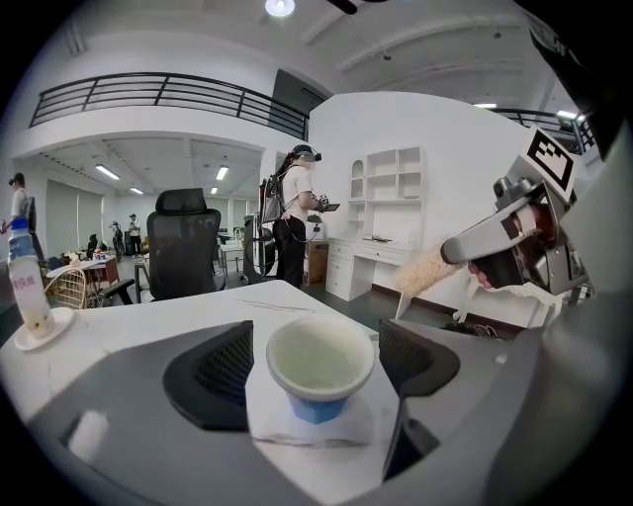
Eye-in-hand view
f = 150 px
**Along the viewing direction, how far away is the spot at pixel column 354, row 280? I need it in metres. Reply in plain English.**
Estimated at 1.76 meters.

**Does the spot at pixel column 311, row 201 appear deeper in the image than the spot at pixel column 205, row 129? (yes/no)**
No.

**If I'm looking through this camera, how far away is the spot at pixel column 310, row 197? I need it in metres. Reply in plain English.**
Looks like 1.09 meters.

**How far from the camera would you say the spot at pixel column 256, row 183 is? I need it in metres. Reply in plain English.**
Estimated at 4.87 meters.

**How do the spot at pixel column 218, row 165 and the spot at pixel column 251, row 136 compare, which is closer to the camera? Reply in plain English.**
The spot at pixel column 251, row 136 is nearer.

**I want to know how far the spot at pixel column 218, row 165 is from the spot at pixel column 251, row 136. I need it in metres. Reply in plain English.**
Around 1.78 meters.

